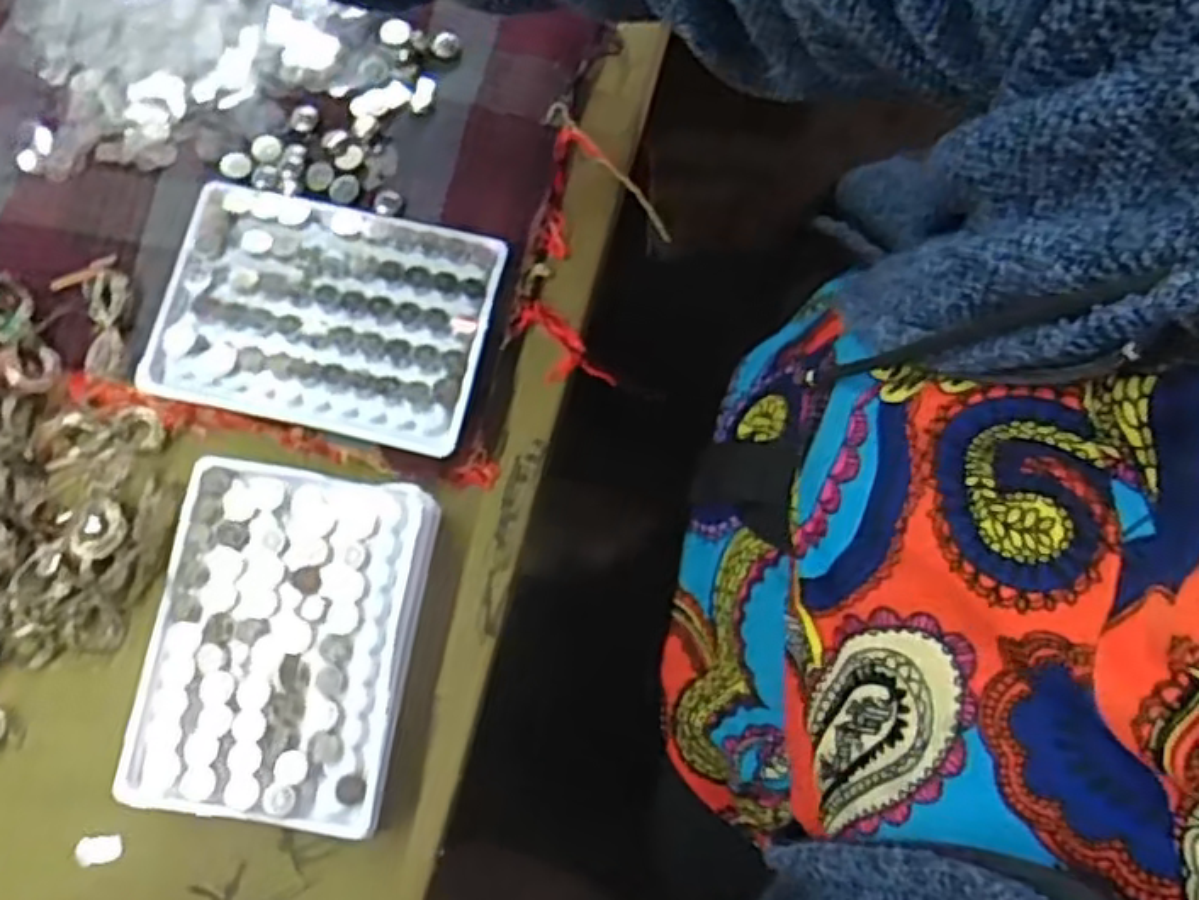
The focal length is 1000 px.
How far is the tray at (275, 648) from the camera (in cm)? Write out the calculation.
Edge pixels: (313, 471), (241, 821)
Physical size ~ 13.6 cm
Size in the image = sqrt((313 - 241)**2 + (821 - 471)**2) = 357 px
Distance from the camera = focal length * physical size / size in the image = 1000 * 13.6 / 357 = 38.1 cm
